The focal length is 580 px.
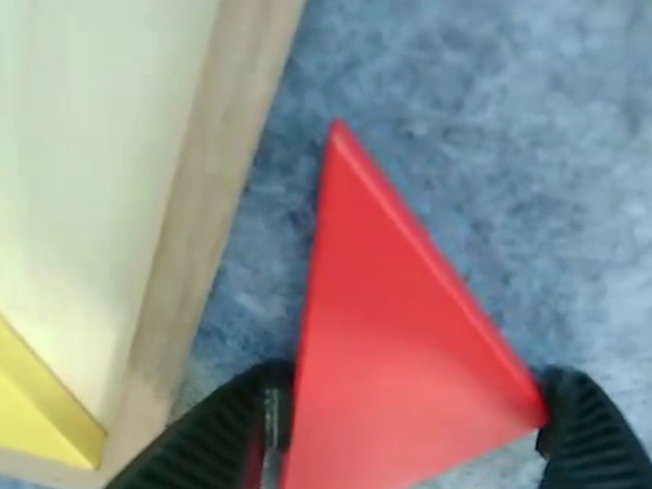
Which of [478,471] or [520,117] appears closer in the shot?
[520,117]

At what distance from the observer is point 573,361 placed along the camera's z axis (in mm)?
107

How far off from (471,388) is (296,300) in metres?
0.04

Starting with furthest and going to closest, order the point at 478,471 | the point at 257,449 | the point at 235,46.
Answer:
the point at 478,471 > the point at 257,449 > the point at 235,46

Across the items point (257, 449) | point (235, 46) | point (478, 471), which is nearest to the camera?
point (235, 46)

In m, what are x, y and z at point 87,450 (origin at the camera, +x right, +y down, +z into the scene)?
(-0.047, 0.041, 0.118)

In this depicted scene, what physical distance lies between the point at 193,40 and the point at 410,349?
58 mm

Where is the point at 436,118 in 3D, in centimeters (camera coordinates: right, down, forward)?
(1.7, -1.9, 8.8)

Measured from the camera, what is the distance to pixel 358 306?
0.310ft

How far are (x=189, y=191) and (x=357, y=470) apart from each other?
64 millimetres

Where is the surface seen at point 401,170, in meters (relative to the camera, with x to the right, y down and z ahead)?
(0.012, -0.012, 0.092)

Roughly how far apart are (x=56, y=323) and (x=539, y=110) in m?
0.09

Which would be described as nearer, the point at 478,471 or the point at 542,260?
the point at 542,260

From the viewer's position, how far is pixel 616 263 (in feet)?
0.32

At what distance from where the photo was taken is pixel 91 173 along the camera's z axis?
95 mm

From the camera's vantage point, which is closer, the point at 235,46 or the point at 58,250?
the point at 235,46

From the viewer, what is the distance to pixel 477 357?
0.10m

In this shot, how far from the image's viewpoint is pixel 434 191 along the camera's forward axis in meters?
0.09

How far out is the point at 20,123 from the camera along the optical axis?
9.2 cm

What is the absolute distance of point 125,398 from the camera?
0.360 feet

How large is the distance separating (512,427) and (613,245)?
1.50 inches

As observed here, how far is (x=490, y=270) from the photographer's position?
10.0 centimetres

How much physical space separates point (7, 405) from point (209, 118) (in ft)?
0.23
